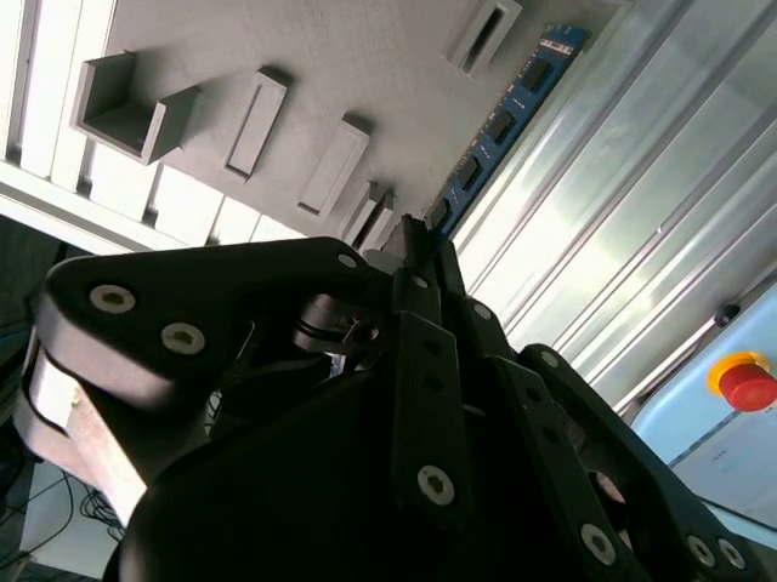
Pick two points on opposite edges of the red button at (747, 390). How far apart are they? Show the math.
Real size ≈ 2.9 cm
Opposite edges: (747, 364), (747, 411)
Size in pixels = 411 − 364 = 47 px
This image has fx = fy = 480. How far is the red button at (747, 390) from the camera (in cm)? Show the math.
Depth = focal length × real size / size in pixels = 480 × 2.9 / 47 = 29.6 cm
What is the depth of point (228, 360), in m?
0.08
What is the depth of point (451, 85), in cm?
24.2
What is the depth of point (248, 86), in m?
0.24
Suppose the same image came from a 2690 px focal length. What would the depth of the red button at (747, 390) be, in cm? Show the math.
Depth = focal length × real size / size in pixels = 2690 × 2.9 / 47 = 166.0 cm
